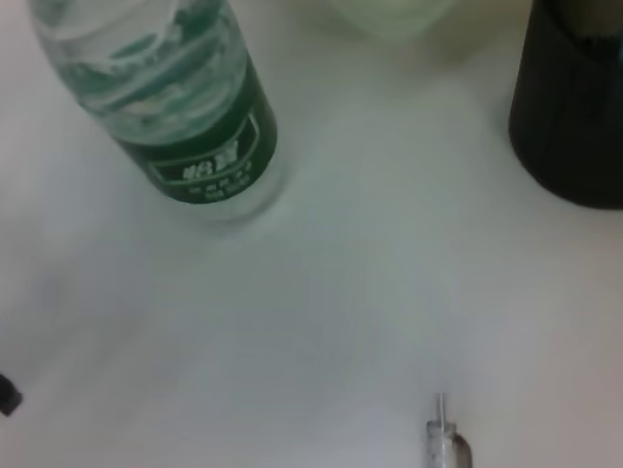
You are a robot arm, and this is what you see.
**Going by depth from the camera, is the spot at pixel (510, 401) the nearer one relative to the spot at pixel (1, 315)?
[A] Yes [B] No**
[A]

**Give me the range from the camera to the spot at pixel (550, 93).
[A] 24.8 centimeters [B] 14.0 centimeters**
[A]

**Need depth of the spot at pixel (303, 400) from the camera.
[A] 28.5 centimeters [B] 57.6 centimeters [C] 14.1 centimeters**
[A]

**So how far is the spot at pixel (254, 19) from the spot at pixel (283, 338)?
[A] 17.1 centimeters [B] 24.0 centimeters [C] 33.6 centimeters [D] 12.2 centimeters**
[A]

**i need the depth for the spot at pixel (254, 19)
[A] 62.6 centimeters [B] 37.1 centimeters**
[B]

